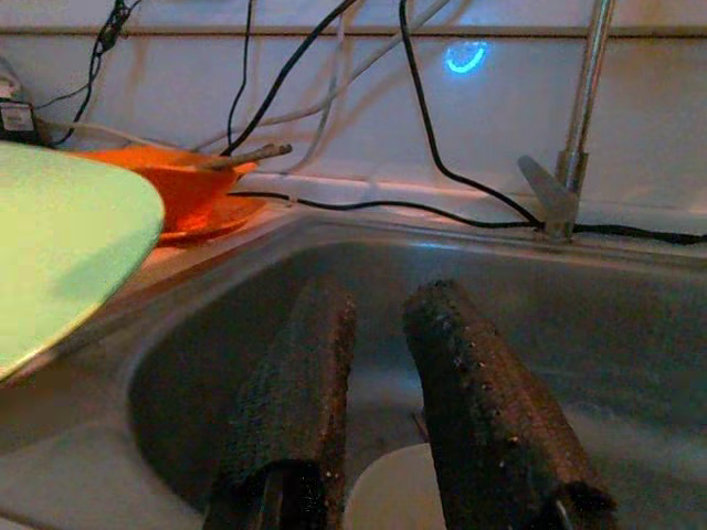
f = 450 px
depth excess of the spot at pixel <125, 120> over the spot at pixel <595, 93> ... 18 centimeters
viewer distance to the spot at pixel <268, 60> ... 51 centimeters
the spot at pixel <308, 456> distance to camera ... 6 centimeters
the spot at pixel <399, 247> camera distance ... 44 centimeters
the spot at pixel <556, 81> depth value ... 45 centimeters
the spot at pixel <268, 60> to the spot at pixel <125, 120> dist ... 23 centimeters
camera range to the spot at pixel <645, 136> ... 45 centimeters
